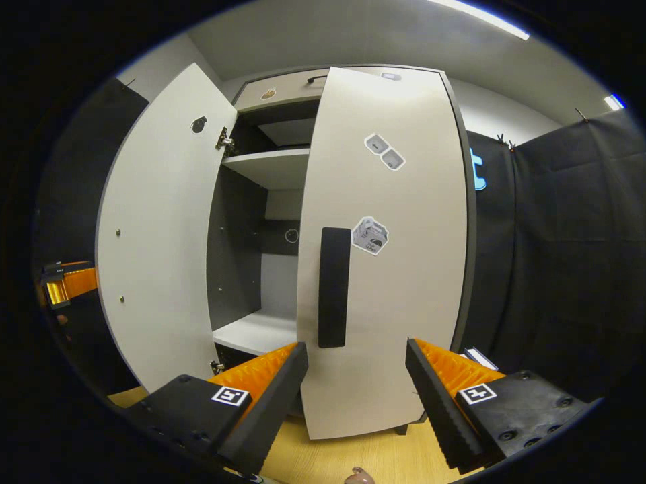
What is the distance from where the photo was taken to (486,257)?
82.9 centimetres

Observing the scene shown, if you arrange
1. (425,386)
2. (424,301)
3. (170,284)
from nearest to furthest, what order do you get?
(425,386)
(424,301)
(170,284)

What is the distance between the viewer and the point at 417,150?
274 mm

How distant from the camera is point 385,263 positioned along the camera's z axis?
267 millimetres

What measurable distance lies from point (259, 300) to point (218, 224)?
1.066 feet

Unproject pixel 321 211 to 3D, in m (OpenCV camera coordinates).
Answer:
(-0.002, -0.044, 0.272)

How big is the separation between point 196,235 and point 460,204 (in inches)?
18.58

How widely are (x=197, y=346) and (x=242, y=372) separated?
0.381m

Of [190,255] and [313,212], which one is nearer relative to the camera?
[313,212]

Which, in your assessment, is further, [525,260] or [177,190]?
[525,260]

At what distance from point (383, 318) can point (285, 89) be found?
580 mm

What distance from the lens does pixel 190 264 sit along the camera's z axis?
0.362 meters

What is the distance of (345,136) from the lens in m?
0.280

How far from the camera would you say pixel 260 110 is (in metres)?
0.423

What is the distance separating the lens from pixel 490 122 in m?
0.873

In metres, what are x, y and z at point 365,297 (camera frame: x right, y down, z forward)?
(0.054, 0.082, 0.267)

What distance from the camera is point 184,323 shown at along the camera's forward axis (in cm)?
32.8

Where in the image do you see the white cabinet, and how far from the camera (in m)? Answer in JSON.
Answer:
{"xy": [271, 168], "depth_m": 0.477}
